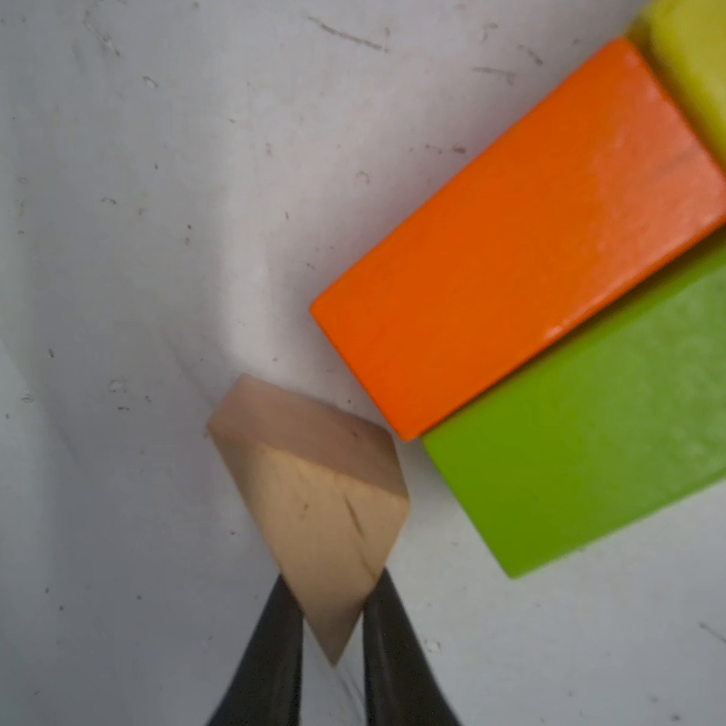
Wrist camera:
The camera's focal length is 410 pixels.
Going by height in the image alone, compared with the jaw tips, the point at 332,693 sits lower.
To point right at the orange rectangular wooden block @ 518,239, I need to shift 2.8 cm to the right and 7.5 cm up.
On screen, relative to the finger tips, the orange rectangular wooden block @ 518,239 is higher.
